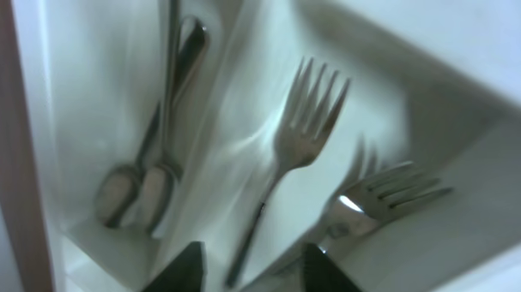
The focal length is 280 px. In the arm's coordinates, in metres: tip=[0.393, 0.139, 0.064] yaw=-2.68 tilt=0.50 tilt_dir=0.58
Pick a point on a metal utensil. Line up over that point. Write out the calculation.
Metal utensil: pixel (308, 120)
Spot straight below the gripper: (311, 166)
Error right in the image ≈ -0.004 m
Error up in the image ≈ 0.025 m
Image right, in the arm's axes = (cos(yaw), sin(yaw)) = (cos(-2.68), sin(-2.68)) = (-0.895, -0.445)
Image up, in the arm's axes = (-sin(yaw), cos(yaw)) = (0.445, -0.895)
Move = error right × image right + error up × image up = -0.004 × (-0.895, -0.445) + 0.025 × (0.445, -0.895) = (0.015, -0.021) m
Goal = tip + move = (0.393, 0.139) + (0.015, -0.021) = (0.408, 0.118) m
Distance to move = √(0.015² + (-0.021)²) = 0.026 m
Already lined up (within 0.02 m)? 0.026 ≥ 0.02, so no
